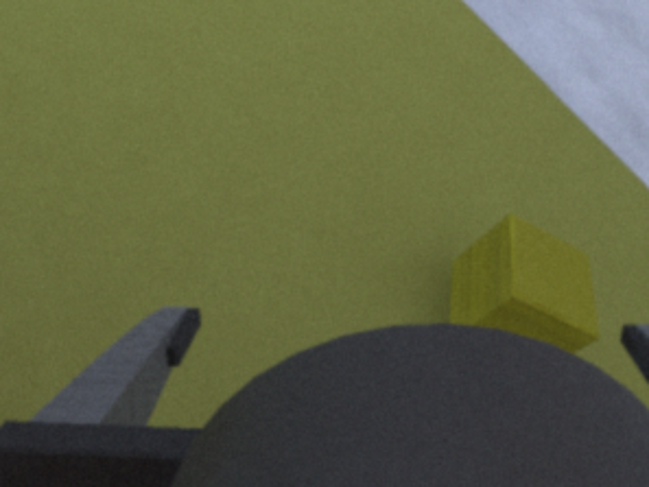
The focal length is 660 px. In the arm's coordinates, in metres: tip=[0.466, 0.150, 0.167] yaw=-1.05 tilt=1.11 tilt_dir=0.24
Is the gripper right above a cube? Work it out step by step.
Cube: at (525, 287)
Where the gripper would land if it went straight down: (260, 442)
Gap right in the image ≈ 0.074 m
Gap up in the image ≈ 0.058 m
Image right, in the arm's axes = (cos(yaw), sin(yaw)) = (cos(-1.05), sin(-1.05)) = (0.498, -0.867)
Image up, in the arm's axes = (-sin(yaw), cos(yaw)) = (0.867, 0.498)
Move = gap right × image right + gap up × image up = 0.074 × (0.498, -0.867) + 0.058 × (0.867, 0.498) = (0.087, -0.035) m
New position = tip + move = (0.466, 0.150) + (0.087, -0.035) = (0.553, 0.115) m
Length of the move = √(0.087² + (-0.035)²) = 0.094 m
Lined up (within 0.02 m)? 0.094 ≥ 0.02, so no
